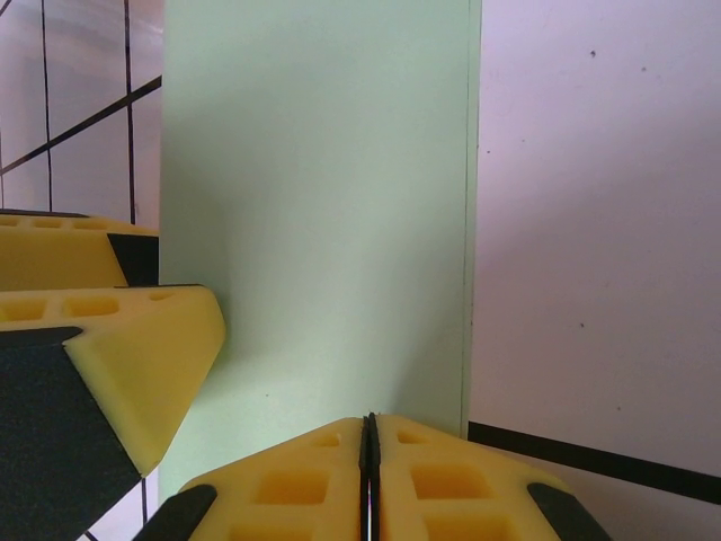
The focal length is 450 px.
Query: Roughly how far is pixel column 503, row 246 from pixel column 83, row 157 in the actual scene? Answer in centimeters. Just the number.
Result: 20.7
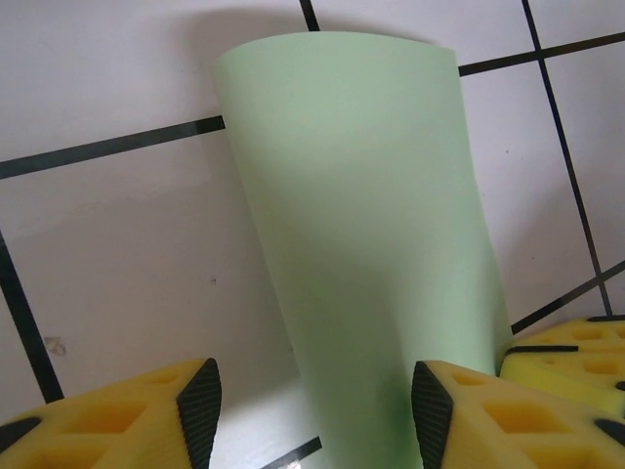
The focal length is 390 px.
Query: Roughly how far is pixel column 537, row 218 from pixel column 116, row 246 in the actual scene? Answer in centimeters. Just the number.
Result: 15.3
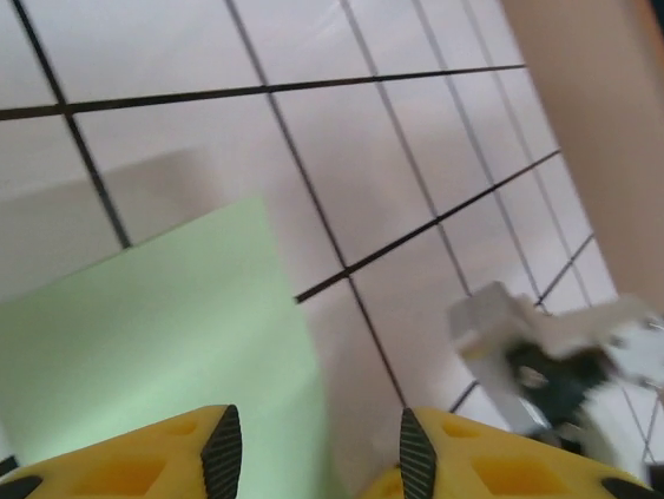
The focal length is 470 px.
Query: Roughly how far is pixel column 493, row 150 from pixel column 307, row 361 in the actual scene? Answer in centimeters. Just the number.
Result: 27.8
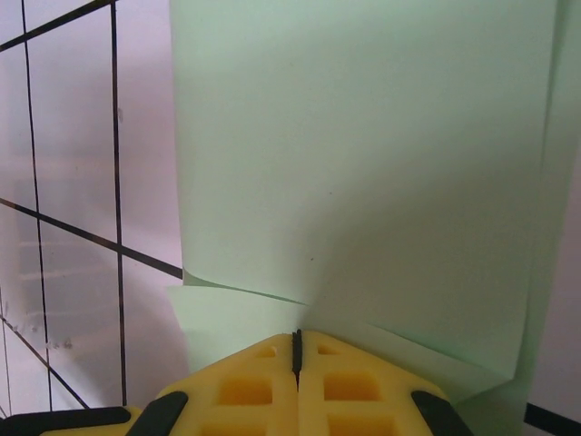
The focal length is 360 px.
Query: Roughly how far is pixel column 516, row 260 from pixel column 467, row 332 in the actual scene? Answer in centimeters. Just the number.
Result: 1.7
